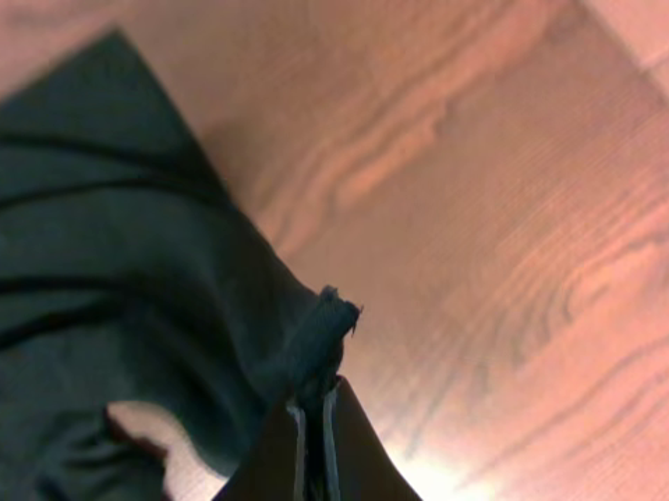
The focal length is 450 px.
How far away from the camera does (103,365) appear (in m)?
0.320

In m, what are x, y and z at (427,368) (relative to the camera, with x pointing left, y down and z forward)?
(-0.070, 0.089, 0.347)

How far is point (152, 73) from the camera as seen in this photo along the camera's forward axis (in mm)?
345

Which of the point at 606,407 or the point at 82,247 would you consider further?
the point at 606,407

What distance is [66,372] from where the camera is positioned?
1.042 ft

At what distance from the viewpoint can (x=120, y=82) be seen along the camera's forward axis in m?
0.340

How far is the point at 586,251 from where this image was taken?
1.204 ft

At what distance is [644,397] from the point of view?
36.2 cm

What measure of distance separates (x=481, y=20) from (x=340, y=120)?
0.147 metres

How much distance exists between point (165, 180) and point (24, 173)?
0.348 ft

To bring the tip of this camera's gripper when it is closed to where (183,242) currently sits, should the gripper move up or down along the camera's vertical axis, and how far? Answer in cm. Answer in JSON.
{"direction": "up", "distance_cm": 4.0}

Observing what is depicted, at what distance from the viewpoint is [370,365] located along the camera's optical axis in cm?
34.3

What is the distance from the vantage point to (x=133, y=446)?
1.063 feet

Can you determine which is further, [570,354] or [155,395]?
[570,354]

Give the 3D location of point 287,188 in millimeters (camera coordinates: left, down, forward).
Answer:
(36, -48, 347)

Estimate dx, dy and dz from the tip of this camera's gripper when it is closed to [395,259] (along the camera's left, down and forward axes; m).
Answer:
(-0.051, -0.028, 0.256)

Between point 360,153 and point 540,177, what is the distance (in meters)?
0.146

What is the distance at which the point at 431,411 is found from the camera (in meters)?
0.345

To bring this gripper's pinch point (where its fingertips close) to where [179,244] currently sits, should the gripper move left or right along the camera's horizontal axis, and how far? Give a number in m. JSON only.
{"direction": "left", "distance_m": 0.111}

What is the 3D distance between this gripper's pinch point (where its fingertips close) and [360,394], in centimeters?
25.6

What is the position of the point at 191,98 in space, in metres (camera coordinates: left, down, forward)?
(0.112, -0.119, 0.346)

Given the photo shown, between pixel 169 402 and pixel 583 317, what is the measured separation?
0.323 metres

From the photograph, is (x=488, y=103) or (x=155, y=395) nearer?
(x=155, y=395)

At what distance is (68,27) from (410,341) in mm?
362

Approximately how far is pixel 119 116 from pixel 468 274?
29.6 centimetres
